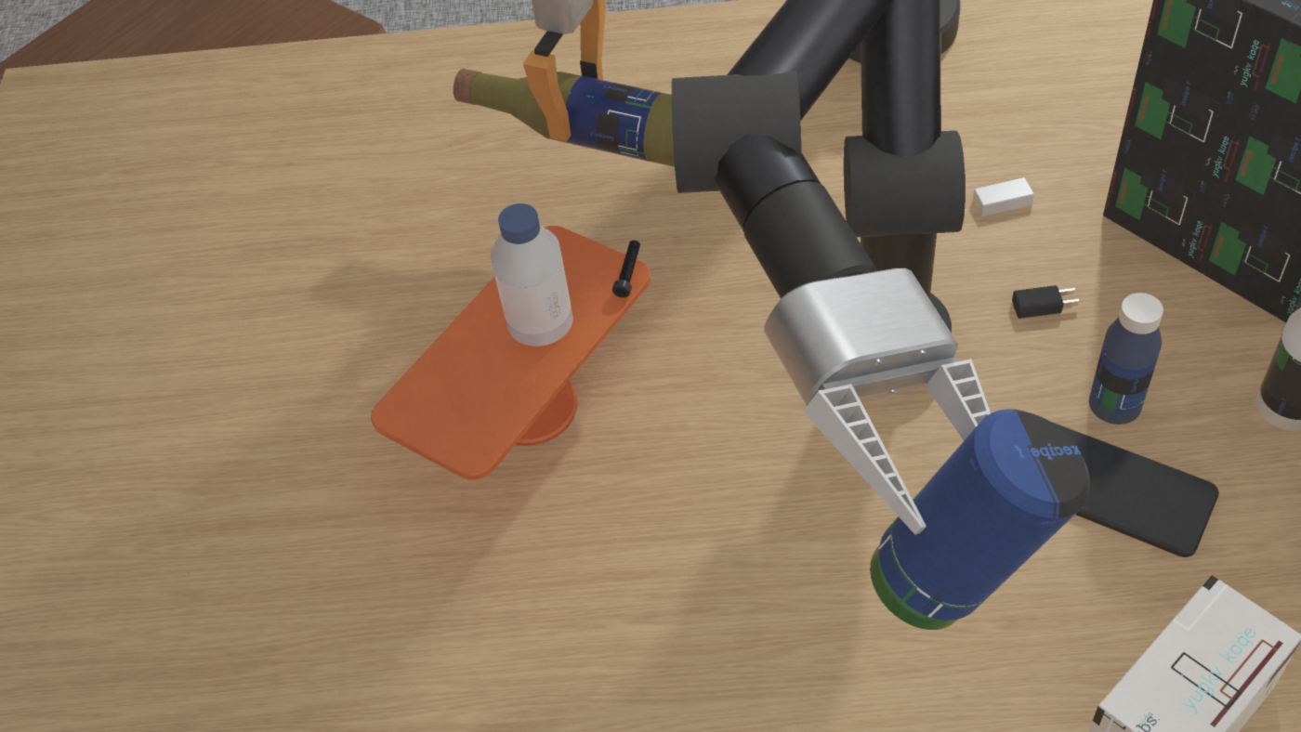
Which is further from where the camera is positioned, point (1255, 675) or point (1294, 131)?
point (1294, 131)

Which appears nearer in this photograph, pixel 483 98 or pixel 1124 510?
pixel 1124 510

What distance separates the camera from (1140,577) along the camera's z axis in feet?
3.562

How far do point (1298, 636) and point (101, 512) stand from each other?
3.019ft

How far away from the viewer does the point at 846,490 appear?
1.154m

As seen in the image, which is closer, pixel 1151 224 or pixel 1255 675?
pixel 1255 675

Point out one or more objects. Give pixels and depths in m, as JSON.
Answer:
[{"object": "bottle", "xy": [531, 278], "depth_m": 1.094}, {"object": "block", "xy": [1003, 197], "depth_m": 1.320}]

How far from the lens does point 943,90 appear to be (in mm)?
1439

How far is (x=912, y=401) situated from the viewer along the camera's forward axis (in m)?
1.204

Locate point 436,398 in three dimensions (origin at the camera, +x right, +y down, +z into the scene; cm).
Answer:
(-16.8, 2.5, 113.1)

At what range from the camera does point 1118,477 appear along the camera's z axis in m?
1.133

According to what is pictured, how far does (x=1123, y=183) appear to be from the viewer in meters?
1.272

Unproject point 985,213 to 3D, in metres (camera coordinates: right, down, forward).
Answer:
(0.307, -0.140, 1.325)

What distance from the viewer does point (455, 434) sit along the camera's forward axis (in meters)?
1.108

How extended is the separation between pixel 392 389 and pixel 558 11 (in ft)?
1.085

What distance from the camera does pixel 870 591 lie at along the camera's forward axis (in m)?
1.097

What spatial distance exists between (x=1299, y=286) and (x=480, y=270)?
707 mm

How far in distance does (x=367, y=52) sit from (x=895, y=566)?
0.954 m
